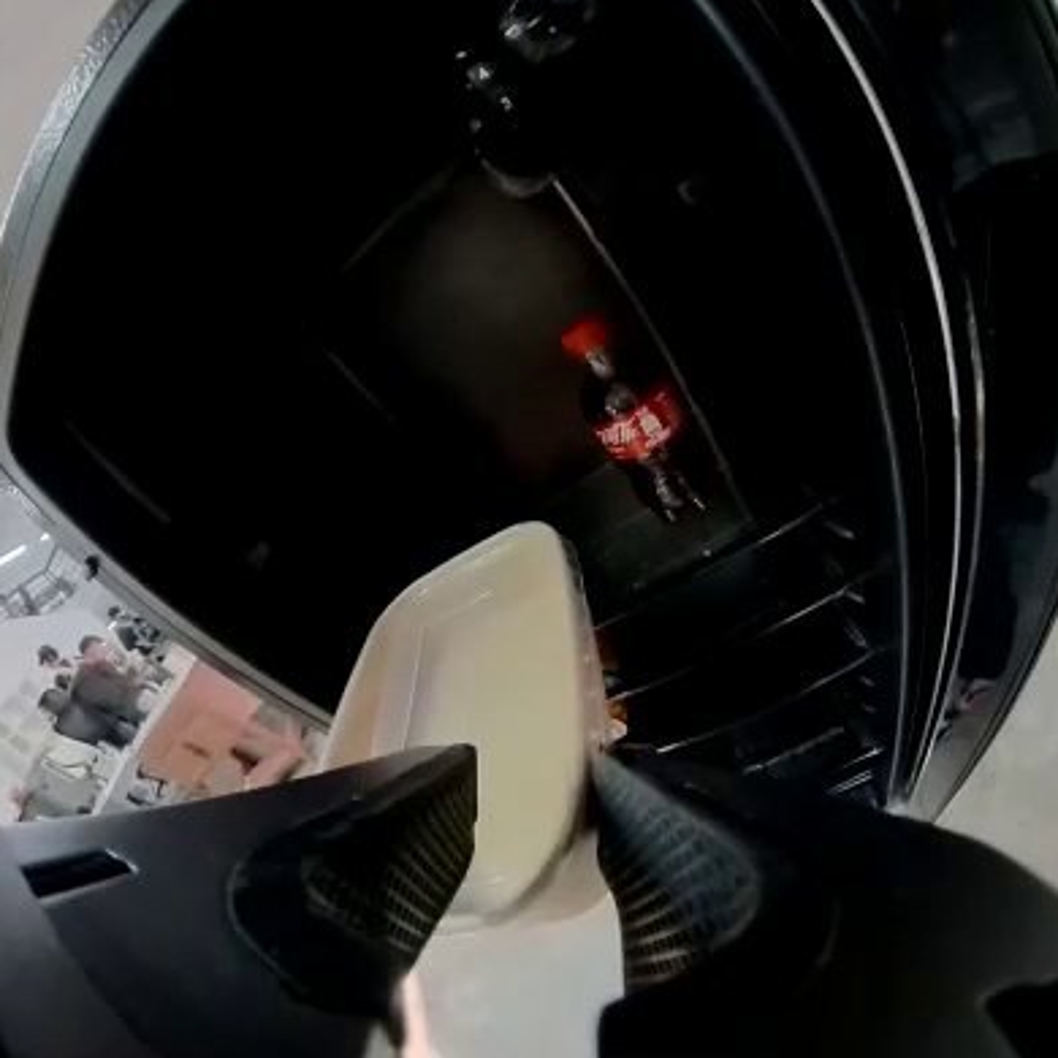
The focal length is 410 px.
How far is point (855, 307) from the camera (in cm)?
10.1
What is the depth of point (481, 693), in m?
0.156
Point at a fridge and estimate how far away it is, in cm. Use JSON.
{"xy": [261, 354], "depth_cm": 32.3}
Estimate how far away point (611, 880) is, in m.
0.089
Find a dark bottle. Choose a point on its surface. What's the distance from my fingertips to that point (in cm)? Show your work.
Where the fingertips would meet: at (504, 741), depth ≈ 10.7 cm
Dark bottle: at (636, 416), depth ≈ 25.9 cm
Ahead = object depth - fingertip depth = 25.9 - 10.7 = 15.2 cm
Right of the fingertips ≈ 7.7 cm
Down from the fingertips ≈ -14.0 cm
Total distance = √(ahead² + right² + down²) = √(15.2² + 7.7² + (-14.0)²) = 22.1 cm
